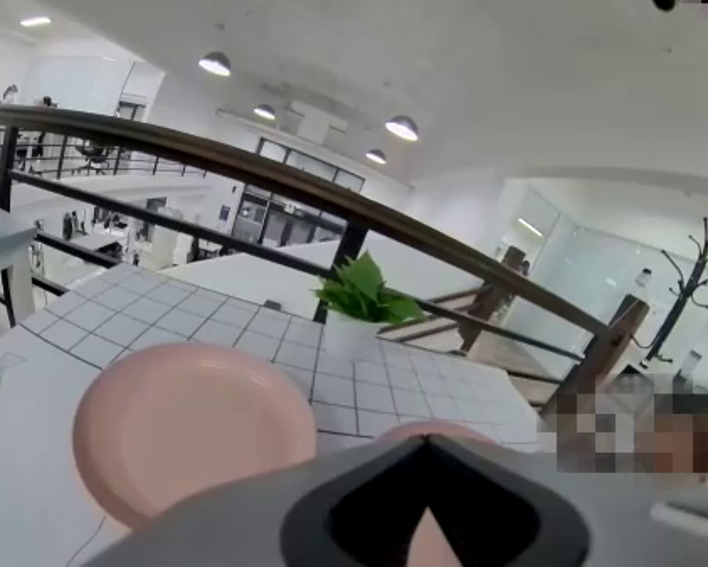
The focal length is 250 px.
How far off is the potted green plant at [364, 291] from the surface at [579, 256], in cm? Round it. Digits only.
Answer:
441
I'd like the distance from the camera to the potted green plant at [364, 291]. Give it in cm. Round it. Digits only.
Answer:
39
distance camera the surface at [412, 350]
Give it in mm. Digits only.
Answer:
580
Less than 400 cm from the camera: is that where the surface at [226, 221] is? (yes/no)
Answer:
No
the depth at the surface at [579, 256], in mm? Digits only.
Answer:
3013
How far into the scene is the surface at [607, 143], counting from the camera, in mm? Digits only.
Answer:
1265
